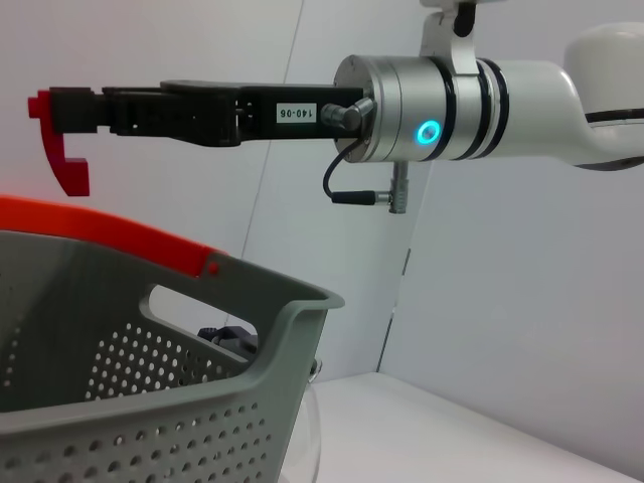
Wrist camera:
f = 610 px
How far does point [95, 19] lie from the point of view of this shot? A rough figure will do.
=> Roughly 46 cm.
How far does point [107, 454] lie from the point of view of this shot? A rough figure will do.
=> Roughly 22 cm.
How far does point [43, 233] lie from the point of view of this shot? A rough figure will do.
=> Roughly 45 cm.
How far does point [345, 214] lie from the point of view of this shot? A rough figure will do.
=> Roughly 81 cm.
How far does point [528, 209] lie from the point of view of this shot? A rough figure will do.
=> Roughly 91 cm.
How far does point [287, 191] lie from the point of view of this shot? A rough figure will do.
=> Roughly 70 cm.
